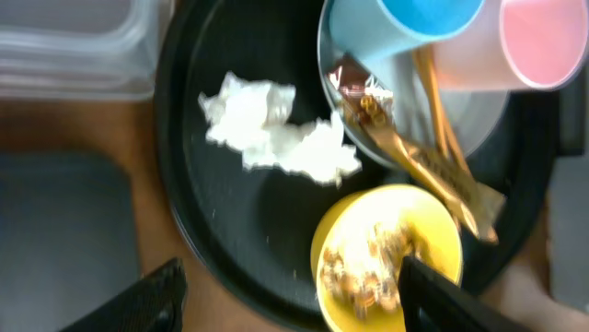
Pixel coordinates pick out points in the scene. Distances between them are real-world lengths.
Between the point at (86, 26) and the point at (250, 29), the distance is 108 millimetres.
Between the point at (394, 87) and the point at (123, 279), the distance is 258 millimetres.
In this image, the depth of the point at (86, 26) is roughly 193 millimetres.
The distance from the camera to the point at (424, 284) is 78 millimetres.
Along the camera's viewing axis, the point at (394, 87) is 255 millimetres out.
